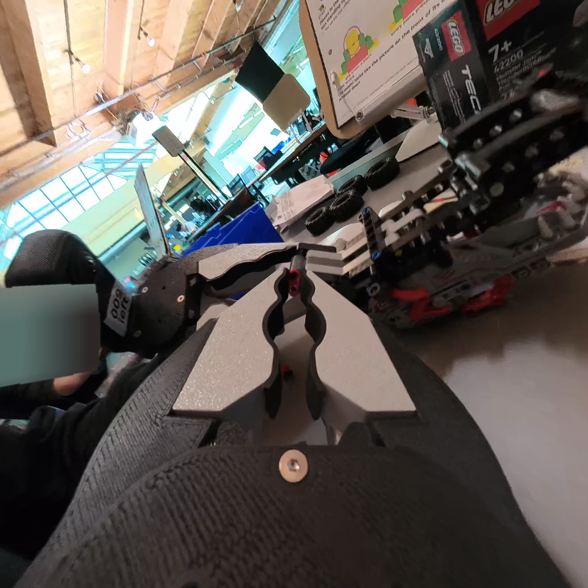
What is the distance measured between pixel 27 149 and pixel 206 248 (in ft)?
19.270

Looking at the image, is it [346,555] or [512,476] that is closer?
[346,555]

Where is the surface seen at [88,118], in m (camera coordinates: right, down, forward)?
(-3.611, -3.079, 4.332)

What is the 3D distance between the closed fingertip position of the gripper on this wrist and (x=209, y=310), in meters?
0.082

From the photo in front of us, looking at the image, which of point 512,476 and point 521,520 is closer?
point 521,520

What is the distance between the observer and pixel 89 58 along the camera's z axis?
11.790 ft

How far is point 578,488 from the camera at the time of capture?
9.1 centimetres

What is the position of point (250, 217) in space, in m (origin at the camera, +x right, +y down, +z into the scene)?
(-0.085, -0.149, 0.482)

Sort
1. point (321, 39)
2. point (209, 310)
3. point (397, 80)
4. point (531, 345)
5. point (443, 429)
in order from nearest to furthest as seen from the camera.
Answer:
point (443, 429) → point (531, 345) → point (209, 310) → point (397, 80) → point (321, 39)

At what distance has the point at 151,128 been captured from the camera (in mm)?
4554

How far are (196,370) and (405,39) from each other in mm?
448

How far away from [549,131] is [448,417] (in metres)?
0.117

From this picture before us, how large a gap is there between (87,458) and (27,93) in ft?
17.469

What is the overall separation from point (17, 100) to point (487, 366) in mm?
5514

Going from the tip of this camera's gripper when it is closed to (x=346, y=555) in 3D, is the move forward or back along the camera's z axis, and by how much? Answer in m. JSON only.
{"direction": "back", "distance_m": 0.114}

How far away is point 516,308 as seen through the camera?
0.480 feet

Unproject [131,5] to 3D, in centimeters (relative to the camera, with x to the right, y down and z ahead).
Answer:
(-201.2, -357.5, 305.5)

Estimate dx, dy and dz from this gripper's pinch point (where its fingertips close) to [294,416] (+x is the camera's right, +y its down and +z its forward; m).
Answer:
(0.000, 0.113, 0.047)

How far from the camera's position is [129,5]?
303.0cm

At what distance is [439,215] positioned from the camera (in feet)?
0.421

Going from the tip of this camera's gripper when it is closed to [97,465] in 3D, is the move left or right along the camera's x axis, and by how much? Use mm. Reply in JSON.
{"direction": "left", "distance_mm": 42}

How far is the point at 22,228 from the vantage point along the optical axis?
466.5 centimetres

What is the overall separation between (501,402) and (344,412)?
4.15 inches

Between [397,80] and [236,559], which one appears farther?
[397,80]

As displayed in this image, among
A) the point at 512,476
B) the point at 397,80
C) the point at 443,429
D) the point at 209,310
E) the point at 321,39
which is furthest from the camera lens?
the point at 321,39

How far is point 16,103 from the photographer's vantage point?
327.0 centimetres

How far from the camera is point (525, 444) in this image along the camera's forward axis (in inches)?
4.20
